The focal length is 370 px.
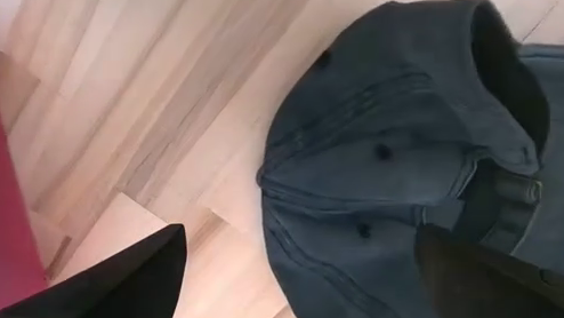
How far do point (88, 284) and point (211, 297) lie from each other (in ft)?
0.657

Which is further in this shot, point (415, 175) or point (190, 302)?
point (190, 302)

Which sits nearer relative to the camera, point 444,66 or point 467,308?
point 467,308

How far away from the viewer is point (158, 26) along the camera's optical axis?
197mm

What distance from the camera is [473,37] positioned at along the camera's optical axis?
137 millimetres

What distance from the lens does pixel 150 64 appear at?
20.3 cm

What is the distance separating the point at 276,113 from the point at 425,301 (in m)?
0.123

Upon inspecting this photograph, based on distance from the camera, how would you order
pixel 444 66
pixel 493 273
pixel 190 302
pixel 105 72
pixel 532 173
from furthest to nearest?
1. pixel 190 302
2. pixel 105 72
3. pixel 532 173
4. pixel 444 66
5. pixel 493 273

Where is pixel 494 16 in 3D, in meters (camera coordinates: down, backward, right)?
(-0.049, -0.133, 0.074)

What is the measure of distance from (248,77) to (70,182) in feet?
0.429

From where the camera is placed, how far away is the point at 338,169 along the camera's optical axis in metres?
0.190

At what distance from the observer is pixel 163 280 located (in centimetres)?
8.6

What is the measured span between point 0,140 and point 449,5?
9.65 inches

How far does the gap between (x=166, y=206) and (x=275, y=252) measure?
76 millimetres

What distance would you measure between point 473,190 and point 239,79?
140mm

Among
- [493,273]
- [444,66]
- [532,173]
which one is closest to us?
[493,273]

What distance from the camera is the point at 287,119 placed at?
0.200m

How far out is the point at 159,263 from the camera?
0.084 meters

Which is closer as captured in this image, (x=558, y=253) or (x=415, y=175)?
(x=415, y=175)

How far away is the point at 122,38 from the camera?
0.199m

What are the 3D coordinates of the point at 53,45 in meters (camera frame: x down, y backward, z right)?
(-0.062, -0.201, -0.126)

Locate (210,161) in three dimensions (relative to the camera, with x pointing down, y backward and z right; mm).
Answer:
(2, -221, -43)

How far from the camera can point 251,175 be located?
0.223 m
